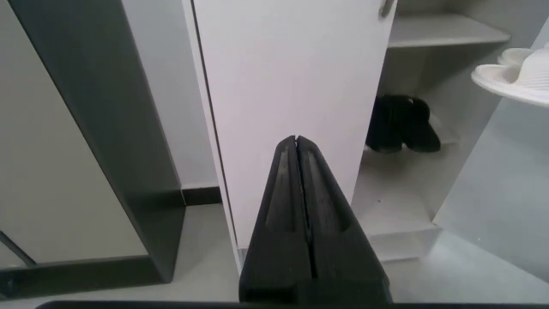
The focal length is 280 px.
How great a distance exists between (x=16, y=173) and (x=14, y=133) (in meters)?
0.080

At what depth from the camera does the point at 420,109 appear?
58.3 centimetres

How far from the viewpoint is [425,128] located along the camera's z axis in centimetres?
55.8

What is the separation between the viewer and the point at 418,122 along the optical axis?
0.571 metres

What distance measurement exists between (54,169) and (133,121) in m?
0.160

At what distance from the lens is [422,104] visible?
1.903 ft

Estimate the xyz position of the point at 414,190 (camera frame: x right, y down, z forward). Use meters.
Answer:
(0.362, 0.082, 0.717)

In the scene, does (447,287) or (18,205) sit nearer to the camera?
(18,205)

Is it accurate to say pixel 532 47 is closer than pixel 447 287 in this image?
Yes

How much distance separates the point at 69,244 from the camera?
0.542 m

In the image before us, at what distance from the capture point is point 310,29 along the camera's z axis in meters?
0.340

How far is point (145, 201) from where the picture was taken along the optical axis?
22.63 inches

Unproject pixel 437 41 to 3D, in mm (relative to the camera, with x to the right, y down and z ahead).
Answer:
(247, -177, 420)

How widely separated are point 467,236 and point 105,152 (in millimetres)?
719

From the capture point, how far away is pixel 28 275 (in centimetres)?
62.7

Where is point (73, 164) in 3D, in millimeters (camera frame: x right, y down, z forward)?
(-309, 9, 426)

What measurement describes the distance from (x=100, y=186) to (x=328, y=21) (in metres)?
0.429

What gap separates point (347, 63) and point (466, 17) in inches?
12.43

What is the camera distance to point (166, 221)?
2.262ft

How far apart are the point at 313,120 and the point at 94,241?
0.483 meters

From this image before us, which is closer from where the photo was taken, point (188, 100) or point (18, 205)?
point (18, 205)
